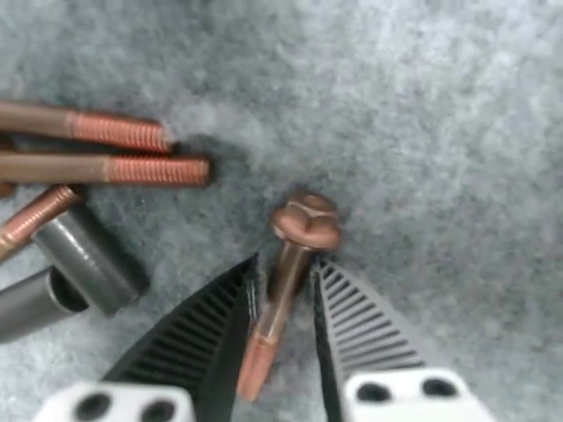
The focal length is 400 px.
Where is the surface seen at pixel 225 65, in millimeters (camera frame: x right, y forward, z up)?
(-15, 108, 40)

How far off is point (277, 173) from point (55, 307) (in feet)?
0.265

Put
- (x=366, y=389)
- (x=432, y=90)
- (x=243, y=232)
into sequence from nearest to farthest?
(x=366, y=389)
(x=432, y=90)
(x=243, y=232)

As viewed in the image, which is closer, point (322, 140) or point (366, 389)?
point (366, 389)

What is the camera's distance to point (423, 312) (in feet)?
0.393

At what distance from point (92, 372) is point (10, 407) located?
47 mm

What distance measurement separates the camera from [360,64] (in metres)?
0.102

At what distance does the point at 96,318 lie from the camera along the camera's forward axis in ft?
0.461

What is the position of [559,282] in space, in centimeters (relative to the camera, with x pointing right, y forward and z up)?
(7.8, 11.1, -2.0)

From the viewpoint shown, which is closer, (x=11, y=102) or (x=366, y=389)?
(x=366, y=389)

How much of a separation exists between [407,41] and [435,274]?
0.064 m

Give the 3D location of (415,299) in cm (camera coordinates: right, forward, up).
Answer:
(4.0, 11.9, -2.6)

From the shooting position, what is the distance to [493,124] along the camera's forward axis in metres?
0.102

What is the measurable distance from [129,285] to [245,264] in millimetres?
36

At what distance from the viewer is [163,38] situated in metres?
0.108

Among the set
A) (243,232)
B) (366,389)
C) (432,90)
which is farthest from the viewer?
(243,232)

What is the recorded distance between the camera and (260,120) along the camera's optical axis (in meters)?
0.111

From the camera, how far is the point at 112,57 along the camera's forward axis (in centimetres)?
11.2

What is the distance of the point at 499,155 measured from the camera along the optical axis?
0.340 ft

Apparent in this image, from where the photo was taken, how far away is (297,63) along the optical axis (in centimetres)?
10.5

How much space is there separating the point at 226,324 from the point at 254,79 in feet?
0.214

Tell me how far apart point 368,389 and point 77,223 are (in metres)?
0.092
